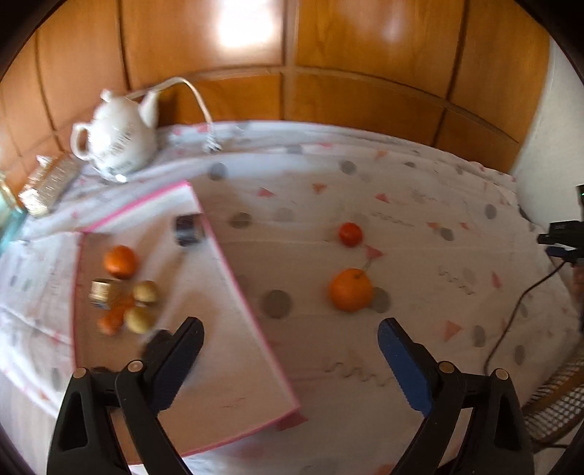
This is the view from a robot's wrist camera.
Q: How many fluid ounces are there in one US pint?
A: There are 16 US fluid ounces in one US pint.
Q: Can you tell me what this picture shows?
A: A gripper's two dark fingers reach over a patterned table with a pink-rimmed tray of small round items, an orange fruit, a small red fruit and a white teapot near a wooden panel.
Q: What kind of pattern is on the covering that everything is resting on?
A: Scattered dots and small triangles
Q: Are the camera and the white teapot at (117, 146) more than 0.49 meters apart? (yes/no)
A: no
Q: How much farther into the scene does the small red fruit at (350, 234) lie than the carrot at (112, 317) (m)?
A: approx. 0.088 meters
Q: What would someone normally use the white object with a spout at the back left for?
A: Pouring hot drinks such as tea
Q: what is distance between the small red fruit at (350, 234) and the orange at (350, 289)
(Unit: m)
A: approx. 0.082 meters
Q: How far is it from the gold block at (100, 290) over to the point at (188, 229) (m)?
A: approx. 0.119 meters
